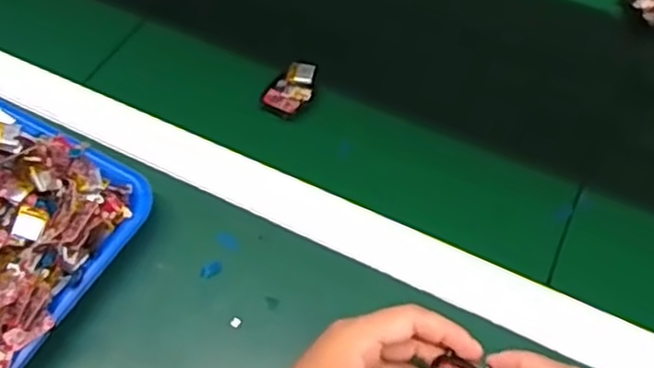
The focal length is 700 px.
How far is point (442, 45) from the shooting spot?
617 millimetres

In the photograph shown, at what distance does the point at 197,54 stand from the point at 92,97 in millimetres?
101

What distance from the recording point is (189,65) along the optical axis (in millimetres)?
585

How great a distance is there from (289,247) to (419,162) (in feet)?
0.561

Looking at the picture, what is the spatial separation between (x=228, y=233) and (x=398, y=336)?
0.166m

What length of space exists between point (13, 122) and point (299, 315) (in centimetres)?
26.5

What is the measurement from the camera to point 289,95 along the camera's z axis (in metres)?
0.576

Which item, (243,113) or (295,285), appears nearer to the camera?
(295,285)

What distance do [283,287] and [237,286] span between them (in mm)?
33

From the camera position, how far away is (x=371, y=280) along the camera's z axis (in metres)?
0.481

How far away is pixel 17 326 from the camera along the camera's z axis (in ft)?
1.424

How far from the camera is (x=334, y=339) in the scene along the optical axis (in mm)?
394

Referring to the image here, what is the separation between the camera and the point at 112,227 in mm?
479

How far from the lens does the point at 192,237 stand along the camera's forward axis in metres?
0.512

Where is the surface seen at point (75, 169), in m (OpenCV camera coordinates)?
(-0.179, -0.011, 0.488)

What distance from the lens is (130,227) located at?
1.588 feet

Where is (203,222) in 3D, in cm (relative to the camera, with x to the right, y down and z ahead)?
(-9.3, 2.8, 51.6)

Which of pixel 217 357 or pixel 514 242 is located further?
pixel 514 242

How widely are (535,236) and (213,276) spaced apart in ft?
0.975

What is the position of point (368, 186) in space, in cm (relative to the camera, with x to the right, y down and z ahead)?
(3.4, 0.2, 61.3)
